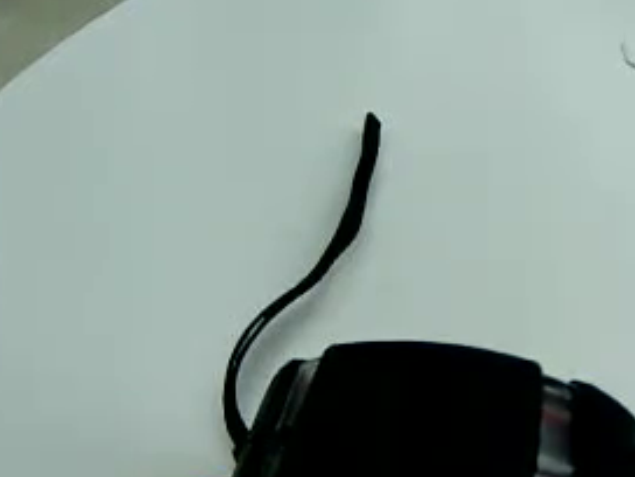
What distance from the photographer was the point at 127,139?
253mm

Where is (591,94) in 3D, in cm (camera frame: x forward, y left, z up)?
(28.4, -17.8, 10.1)

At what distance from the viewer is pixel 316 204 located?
213 millimetres

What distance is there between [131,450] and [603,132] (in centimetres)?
28.8

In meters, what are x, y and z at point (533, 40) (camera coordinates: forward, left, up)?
(0.338, -0.159, 0.159)

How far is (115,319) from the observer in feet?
0.582

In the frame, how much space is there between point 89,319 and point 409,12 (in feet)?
1.045

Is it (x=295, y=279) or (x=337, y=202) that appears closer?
(x=295, y=279)

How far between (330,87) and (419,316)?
160 millimetres

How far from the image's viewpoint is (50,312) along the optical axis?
18.0 cm

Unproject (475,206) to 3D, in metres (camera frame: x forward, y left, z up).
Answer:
(0.209, -0.069, 0.014)

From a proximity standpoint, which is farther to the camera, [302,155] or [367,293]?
[302,155]

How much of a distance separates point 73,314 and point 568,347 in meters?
0.191

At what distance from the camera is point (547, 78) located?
0.970ft

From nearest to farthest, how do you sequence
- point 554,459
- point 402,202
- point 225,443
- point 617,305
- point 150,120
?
point 554,459
point 225,443
point 617,305
point 402,202
point 150,120

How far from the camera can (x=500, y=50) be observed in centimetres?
32.1

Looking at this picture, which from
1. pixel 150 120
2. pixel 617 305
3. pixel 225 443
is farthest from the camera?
pixel 150 120

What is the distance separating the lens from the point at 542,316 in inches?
6.63

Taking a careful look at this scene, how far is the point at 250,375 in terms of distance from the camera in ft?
0.525

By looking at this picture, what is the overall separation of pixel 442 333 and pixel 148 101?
0.713 ft

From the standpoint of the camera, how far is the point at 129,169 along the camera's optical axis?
0.235 meters

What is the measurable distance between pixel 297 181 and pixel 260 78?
0.099 m

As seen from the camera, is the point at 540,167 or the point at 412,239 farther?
the point at 540,167
